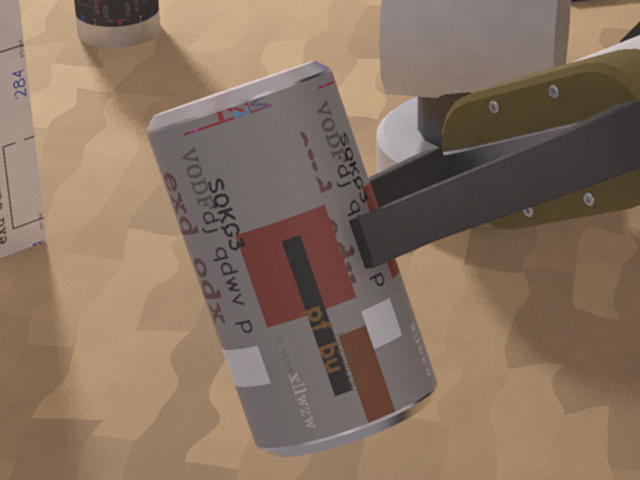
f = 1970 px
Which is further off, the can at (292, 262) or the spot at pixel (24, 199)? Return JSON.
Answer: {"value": "spot at pixel (24, 199)"}
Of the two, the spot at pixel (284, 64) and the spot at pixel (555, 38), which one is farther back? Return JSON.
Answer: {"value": "spot at pixel (284, 64)"}
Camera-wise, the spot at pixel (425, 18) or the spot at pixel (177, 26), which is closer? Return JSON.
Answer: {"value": "spot at pixel (425, 18)"}
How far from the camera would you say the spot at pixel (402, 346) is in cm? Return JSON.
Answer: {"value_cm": 65.3}
